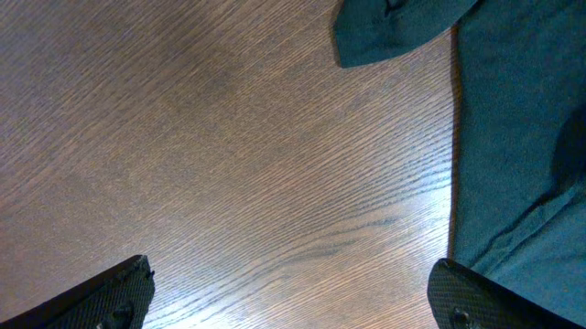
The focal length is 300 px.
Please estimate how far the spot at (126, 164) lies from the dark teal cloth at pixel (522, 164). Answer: 11.2 inches
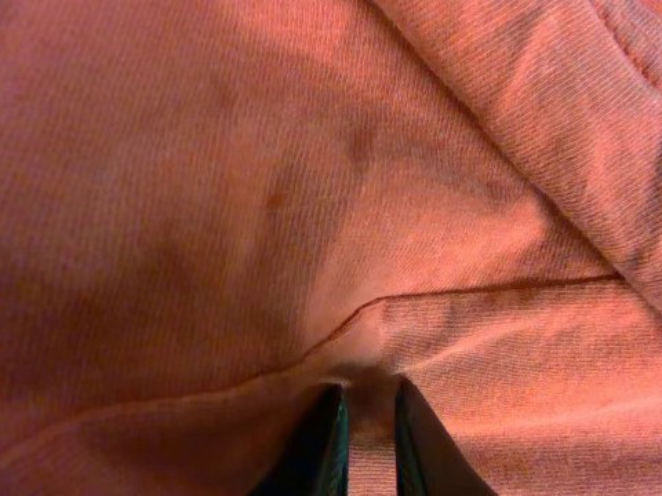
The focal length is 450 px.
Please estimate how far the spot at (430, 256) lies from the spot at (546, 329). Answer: 1.3 inches
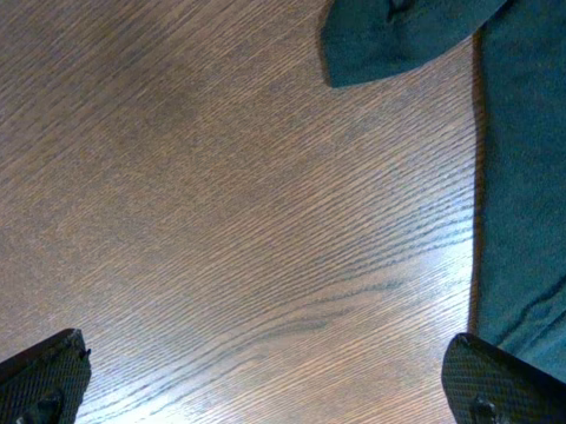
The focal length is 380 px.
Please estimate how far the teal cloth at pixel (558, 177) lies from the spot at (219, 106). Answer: 7.1 inches
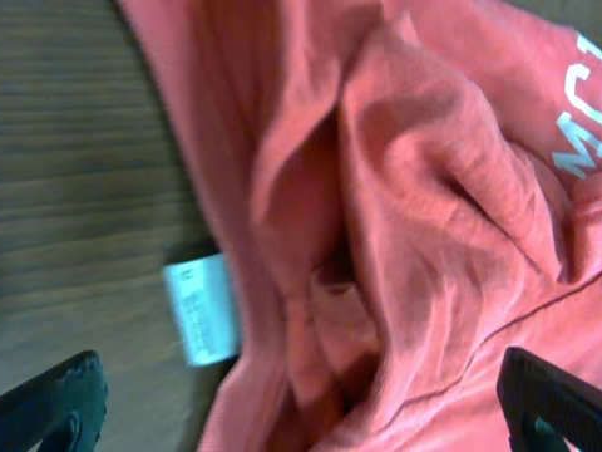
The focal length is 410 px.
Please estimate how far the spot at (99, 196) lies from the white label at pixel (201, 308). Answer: 1.8 inches
